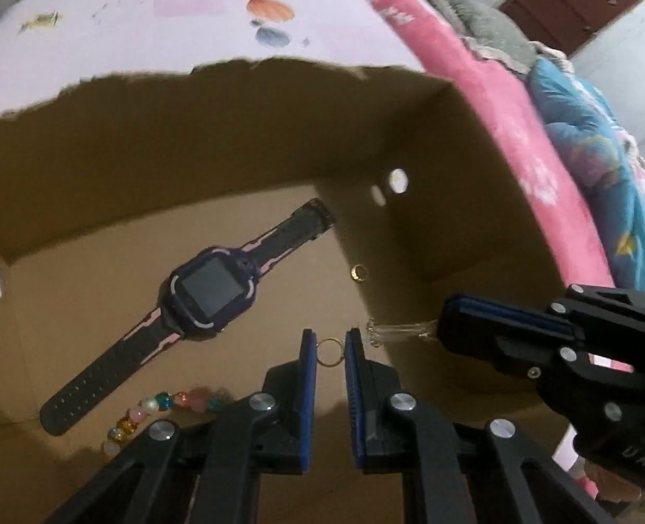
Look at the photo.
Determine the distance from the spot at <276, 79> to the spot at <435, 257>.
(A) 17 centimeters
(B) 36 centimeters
A
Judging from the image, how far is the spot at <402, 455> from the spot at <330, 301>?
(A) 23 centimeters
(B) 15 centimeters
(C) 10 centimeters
B
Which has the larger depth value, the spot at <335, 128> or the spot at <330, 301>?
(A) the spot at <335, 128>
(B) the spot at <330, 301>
B
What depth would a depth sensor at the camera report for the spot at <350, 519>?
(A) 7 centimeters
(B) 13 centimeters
B
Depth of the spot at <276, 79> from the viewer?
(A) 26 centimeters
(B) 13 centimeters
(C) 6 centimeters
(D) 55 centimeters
B
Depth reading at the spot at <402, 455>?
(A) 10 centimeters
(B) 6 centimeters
B
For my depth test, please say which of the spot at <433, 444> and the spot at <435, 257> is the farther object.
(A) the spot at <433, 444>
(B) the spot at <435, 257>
B
